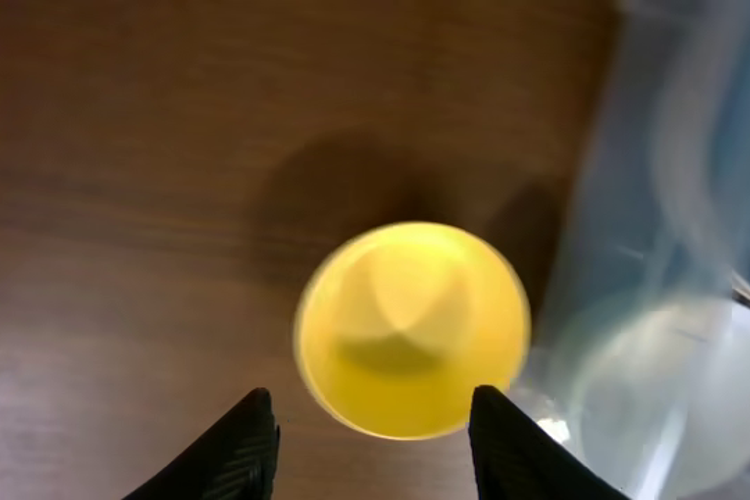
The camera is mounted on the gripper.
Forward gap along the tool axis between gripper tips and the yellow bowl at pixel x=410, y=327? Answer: approx. 15.8 cm
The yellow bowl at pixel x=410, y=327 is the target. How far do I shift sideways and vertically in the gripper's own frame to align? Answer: 2.0 cm to the right, 9.2 cm down
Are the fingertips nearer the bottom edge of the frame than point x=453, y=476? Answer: no
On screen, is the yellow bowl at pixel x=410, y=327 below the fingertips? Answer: no
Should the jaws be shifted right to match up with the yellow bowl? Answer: yes
